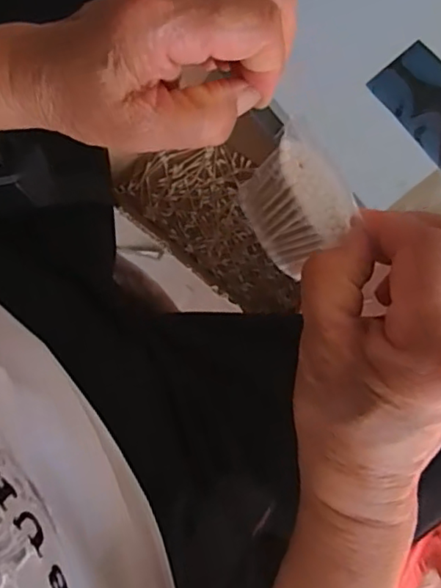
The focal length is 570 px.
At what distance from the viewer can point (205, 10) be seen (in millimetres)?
186

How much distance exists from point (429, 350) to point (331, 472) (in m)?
0.06

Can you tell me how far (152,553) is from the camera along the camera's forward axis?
0.29 m

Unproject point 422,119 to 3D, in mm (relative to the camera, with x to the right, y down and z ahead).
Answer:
(160, -138, 423)

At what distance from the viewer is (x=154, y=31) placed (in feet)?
0.61

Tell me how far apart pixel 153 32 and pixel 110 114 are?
3.7 centimetres

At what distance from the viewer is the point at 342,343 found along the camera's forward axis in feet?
0.69

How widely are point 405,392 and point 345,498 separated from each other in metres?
0.05

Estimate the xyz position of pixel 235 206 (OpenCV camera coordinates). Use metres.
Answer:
(0.024, -0.139, 0.862)

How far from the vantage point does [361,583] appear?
226mm

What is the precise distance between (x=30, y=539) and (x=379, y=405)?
114mm

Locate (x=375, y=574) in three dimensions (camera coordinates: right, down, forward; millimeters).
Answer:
(57, 98, 226)

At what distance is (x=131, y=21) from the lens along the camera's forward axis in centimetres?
18.5

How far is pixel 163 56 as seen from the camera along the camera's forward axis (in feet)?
0.63

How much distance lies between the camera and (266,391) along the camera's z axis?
371mm

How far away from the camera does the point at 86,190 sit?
0.41 metres

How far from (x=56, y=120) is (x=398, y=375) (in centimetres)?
16.1
